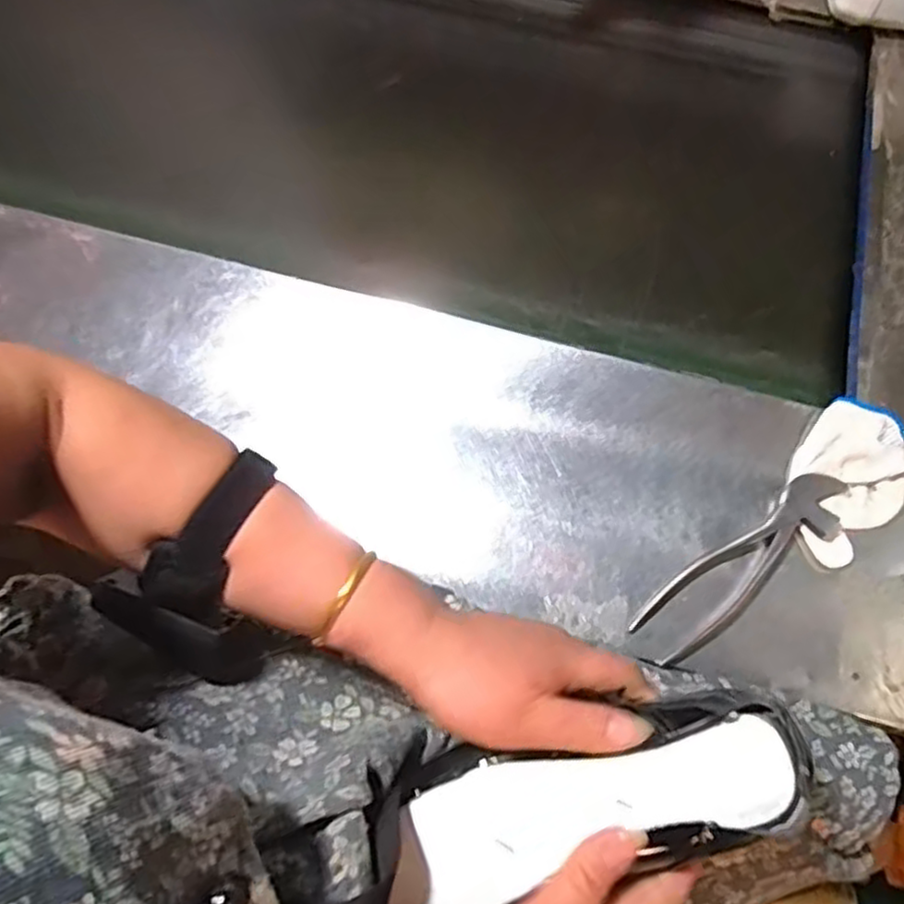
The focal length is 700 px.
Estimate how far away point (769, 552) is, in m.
0.50
